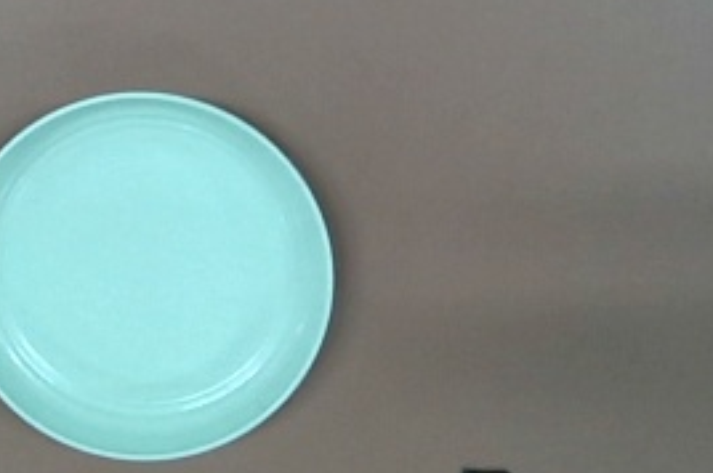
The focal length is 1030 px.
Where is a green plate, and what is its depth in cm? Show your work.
Location: (139, 240)
Endpoints: (142, 94), (142, 458)
Span in pixels = 458 - 94 = 364 px
Physical span ≈ 19.7 cm
Distance = focal length × physical span / span in pixels = 1030 × 19.7 / 364 = 55.7 cm
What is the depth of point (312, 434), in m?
0.57
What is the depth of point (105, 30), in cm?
54.2
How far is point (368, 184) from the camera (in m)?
0.55
